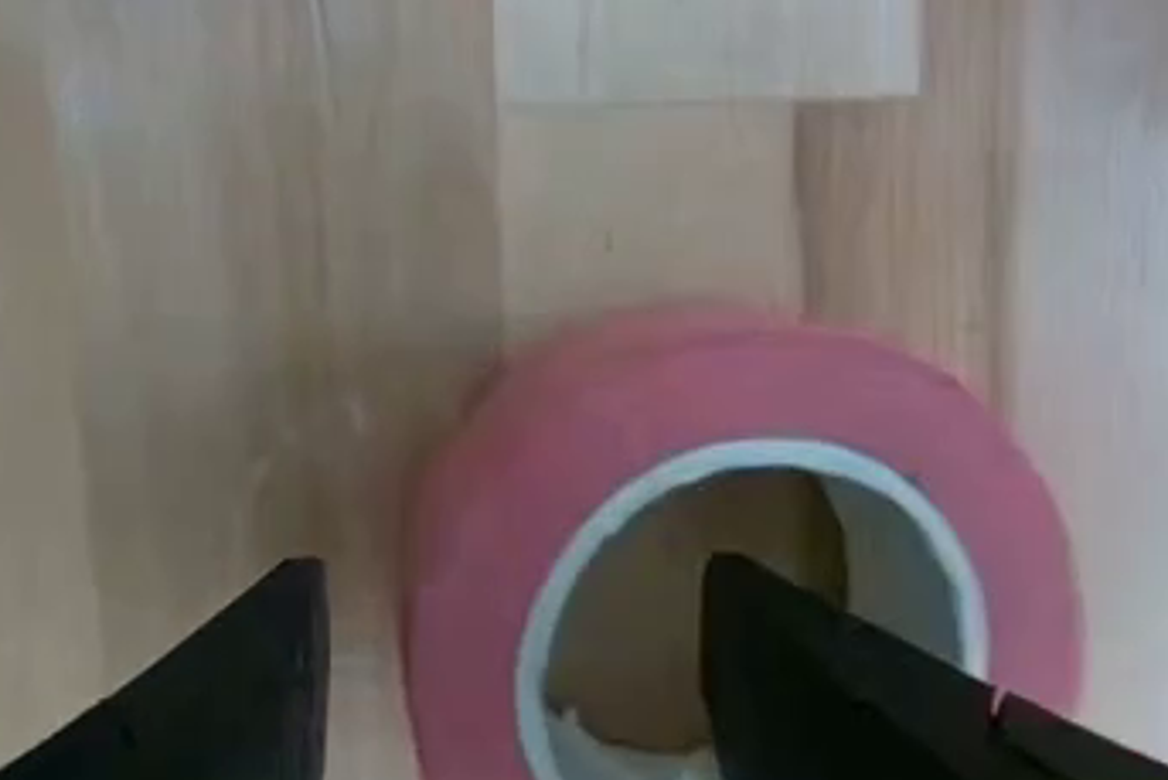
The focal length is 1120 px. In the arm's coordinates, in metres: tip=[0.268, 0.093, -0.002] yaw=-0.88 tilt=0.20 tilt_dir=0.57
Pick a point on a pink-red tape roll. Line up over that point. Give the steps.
Pink-red tape roll: at (498, 607)
Going straight down, the gripper lands at: (540, 618)
Offset right in the picture ~ -0.005 m
Offset up in the picture ~ 0.004 m
Picture right, in the arm's axes = (cos(yaw), sin(yaw)) = (cos(-0.88), sin(-0.88)) = (0.637, -0.771)
Picture up, in the arm's axes = (-sin(yaw), cos(yaw)) = (0.771, 0.637)
Move = offset right * picture right + offset up * picture up = -0.005 * (0.637, -0.771) + 0.004 * (0.771, 0.637) = (0.000, 0.006) m
Goal = tip + move = (0.268, 0.093) + (0.000, 0.006) = (0.268, 0.099) m
Length of the move = sqrt(0.000**2 + 0.006**2) = 0.006 m
Lined up before moving (within 0.02 m)? 0.006 < 0.02, so yes
